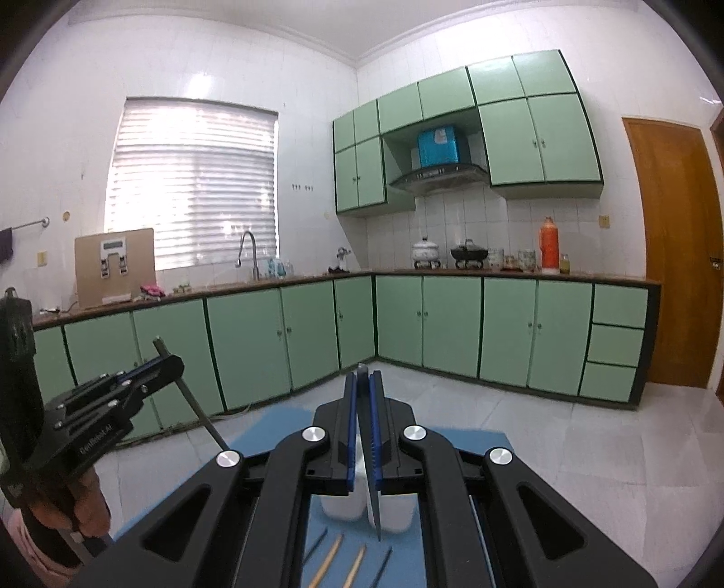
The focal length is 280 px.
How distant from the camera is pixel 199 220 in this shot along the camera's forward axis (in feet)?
5.629

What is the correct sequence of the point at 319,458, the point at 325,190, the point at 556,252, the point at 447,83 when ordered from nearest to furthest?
the point at 319,458 < the point at 556,252 < the point at 447,83 < the point at 325,190

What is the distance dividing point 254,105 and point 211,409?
96.33 inches

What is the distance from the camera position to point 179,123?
4.699 ft

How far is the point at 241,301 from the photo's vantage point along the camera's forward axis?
1501mm

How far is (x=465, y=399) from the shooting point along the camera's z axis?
5.317ft

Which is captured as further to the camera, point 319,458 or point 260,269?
point 260,269

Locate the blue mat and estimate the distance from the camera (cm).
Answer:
[272,425], 60.6 cm

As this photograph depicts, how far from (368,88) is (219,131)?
1.923 metres

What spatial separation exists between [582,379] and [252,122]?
3.120 metres

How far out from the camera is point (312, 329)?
6.164 ft

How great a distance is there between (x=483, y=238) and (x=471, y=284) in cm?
64.3

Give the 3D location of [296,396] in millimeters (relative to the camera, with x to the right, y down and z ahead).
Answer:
(-446, 597, 1791)

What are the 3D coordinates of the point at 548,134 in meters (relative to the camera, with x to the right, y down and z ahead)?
(1.165, -1.092, 1.189)

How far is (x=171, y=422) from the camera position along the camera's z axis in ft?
3.997

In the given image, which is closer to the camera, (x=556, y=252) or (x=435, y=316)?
(x=556, y=252)

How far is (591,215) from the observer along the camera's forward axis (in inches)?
56.39

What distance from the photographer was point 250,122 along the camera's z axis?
1.870 metres
